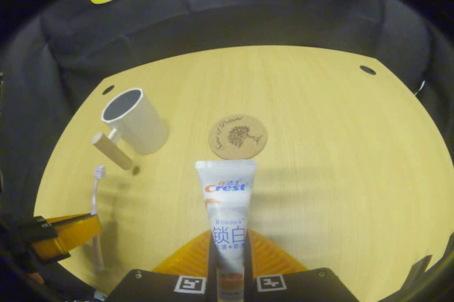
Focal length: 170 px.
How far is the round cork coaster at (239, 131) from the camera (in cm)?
26.5
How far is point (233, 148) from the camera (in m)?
0.252
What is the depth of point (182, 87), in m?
0.374
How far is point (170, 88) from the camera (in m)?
0.380
